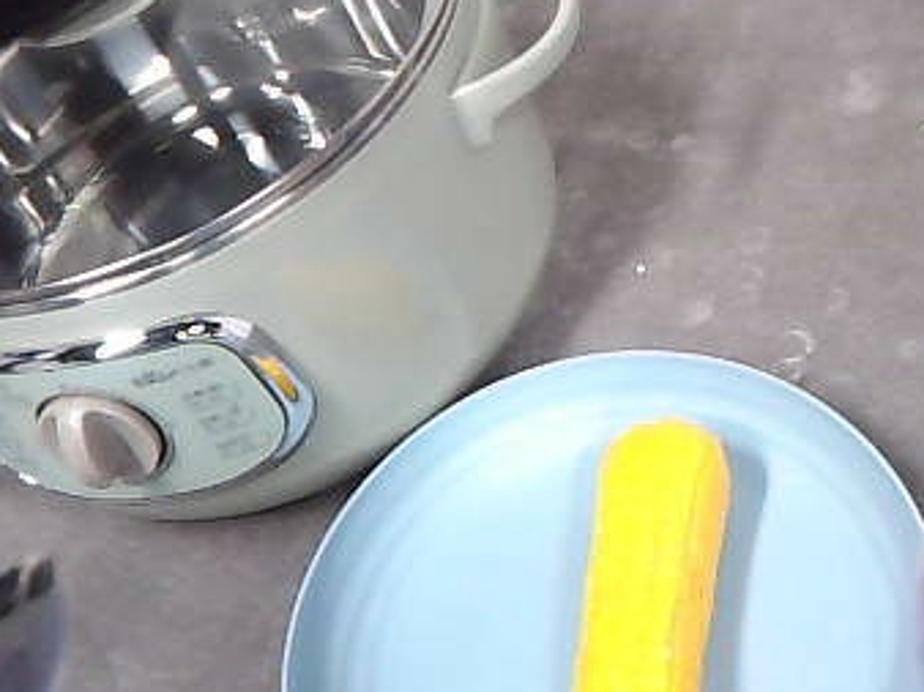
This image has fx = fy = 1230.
depth at the corn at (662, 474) = 0.37 m
the light-blue plate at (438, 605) horizontal side vs hand = Left
hand-cam up/down offset from the gripper's centerline to the light-blue plate = 0.15 m down
fingertips to the light-blue plate along approach axis = 0.23 m
the corn lateral displacement from the fingertips = 0.05 m to the right
